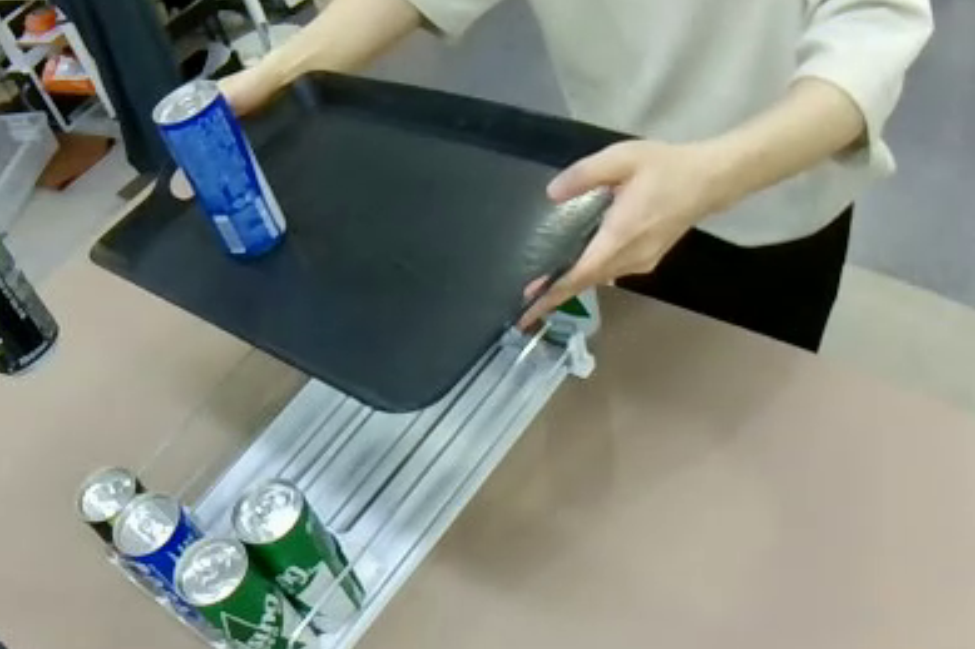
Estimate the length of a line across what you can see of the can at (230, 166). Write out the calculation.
Real size ≈ 4.8 cm
Edges: (195, 184), (253, 155)
Size in pixels = √((253 − 195)² + (184 − 155)²) = 65 px
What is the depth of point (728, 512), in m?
0.647
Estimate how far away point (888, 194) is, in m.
2.062
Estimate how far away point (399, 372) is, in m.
0.567
